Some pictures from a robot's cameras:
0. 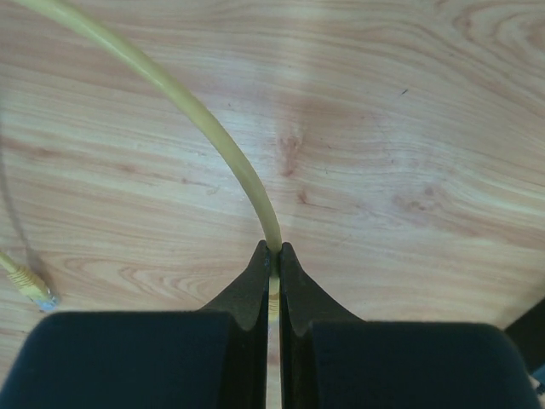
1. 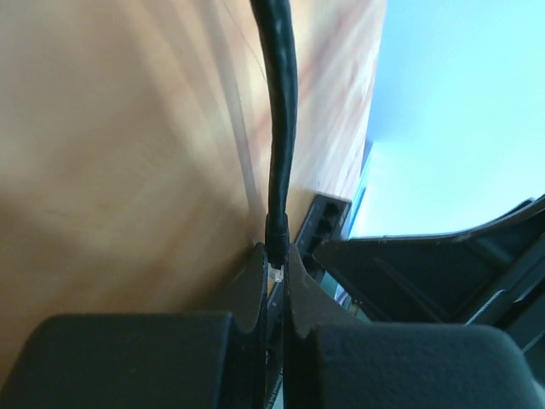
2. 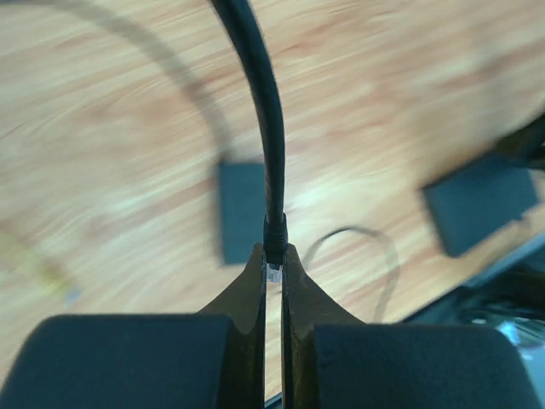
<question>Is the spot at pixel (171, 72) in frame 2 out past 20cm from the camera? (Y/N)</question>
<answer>Y</answer>
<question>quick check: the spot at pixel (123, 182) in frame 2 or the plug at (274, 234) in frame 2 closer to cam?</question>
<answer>plug at (274, 234) in frame 2</answer>
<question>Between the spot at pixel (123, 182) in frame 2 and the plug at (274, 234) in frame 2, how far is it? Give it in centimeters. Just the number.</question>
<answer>26.3</answer>
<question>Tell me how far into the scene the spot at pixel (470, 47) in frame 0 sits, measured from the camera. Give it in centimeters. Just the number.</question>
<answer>17.3</answer>
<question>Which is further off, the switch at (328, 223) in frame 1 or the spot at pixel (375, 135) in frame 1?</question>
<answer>spot at pixel (375, 135) in frame 1</answer>
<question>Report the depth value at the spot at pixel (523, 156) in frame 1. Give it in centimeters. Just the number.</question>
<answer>41.1</answer>
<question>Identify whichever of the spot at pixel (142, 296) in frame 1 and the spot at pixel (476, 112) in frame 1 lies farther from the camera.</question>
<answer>spot at pixel (476, 112) in frame 1</answer>
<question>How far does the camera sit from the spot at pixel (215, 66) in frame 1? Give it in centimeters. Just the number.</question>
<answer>8.3</answer>
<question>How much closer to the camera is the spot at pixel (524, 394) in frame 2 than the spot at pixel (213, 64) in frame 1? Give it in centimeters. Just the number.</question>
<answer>5.3</answer>
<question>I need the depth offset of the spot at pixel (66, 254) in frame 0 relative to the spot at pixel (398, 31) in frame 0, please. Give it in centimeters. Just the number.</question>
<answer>6.9</answer>
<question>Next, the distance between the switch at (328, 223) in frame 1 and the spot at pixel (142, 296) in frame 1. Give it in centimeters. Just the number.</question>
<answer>15.2</answer>
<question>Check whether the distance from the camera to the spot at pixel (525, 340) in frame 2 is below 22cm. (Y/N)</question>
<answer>N</answer>
